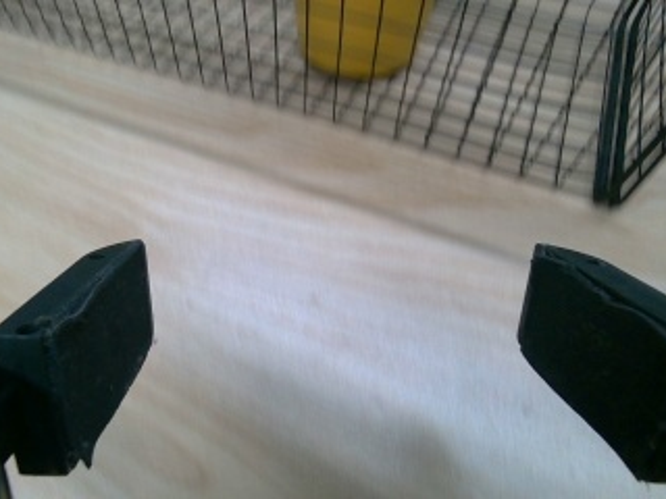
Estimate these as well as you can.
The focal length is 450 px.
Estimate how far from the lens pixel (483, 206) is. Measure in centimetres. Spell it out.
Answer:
seventeen centimetres
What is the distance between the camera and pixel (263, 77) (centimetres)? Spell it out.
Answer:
twenty-one centimetres
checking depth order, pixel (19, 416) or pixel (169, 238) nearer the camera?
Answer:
pixel (19, 416)
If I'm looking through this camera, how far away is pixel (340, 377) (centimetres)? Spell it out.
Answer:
thirteen centimetres
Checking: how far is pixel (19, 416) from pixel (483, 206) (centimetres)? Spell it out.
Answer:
sixteen centimetres
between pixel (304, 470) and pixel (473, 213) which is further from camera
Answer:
pixel (473, 213)
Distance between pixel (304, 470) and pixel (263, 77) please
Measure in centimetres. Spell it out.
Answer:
seventeen centimetres
